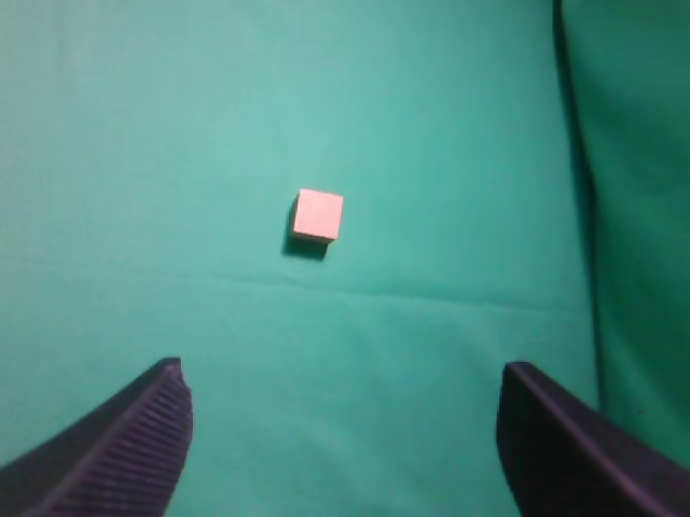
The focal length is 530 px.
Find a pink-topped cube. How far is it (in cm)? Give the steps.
Location: (319, 209)
Edge pixels: (313, 239), (322, 192)
Size in pixels = √((322 − 313)² + (239 − 192)²) = 48 px
True size ≈ 3.1 cm
Distance = focal length × true size / size in pixels = 530 × 3.1 / 48 = 34.2 cm
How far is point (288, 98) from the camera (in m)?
0.385
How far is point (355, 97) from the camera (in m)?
0.396
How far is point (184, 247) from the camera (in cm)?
35.5
